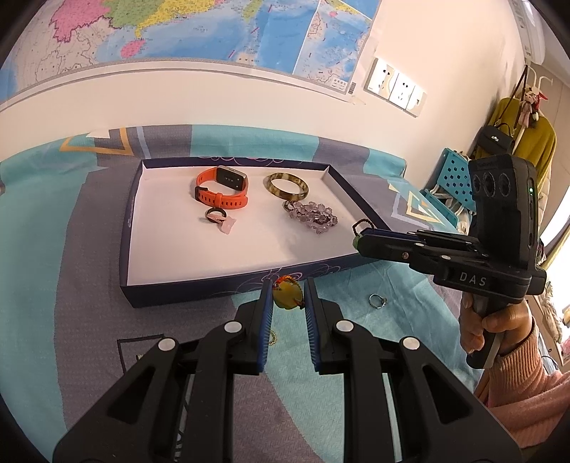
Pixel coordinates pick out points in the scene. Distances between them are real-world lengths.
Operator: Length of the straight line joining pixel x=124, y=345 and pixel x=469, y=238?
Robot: About 32.3 cm.
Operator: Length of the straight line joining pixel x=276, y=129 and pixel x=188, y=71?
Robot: About 19.8 cm.
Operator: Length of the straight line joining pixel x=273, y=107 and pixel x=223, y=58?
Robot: About 13.2 cm.
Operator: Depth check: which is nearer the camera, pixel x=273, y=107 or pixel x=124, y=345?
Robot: Pixel x=124, y=345.
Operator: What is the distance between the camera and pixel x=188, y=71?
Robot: About 24.4 cm.
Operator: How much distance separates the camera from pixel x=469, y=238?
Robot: About 17.0 cm.
